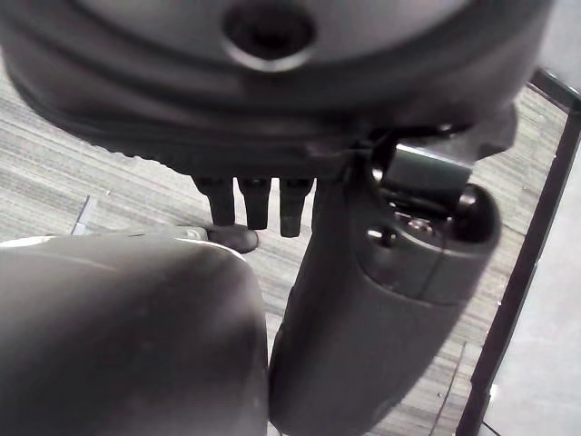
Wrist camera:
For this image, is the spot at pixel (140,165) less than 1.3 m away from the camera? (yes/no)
yes

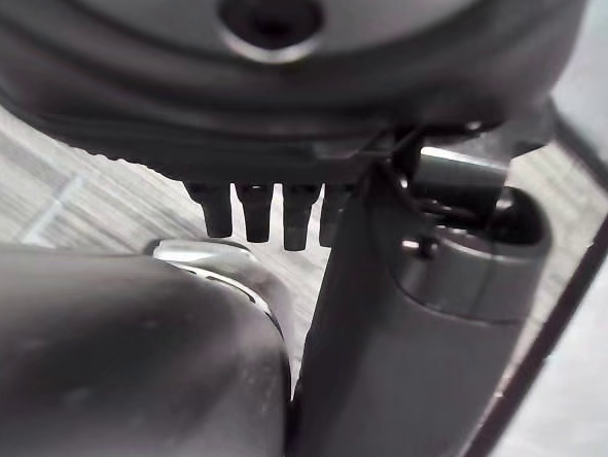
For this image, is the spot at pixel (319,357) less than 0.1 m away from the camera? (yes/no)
yes

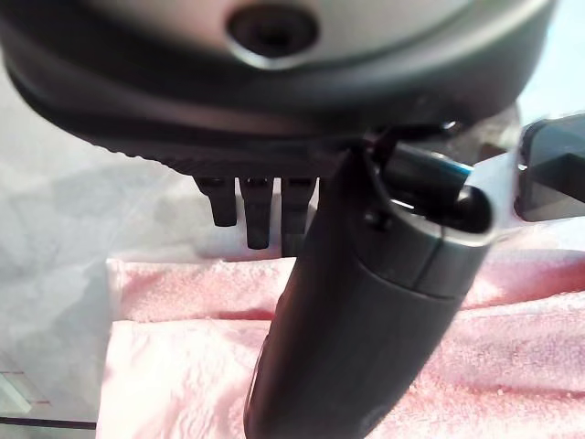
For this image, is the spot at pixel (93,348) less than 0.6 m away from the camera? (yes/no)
yes

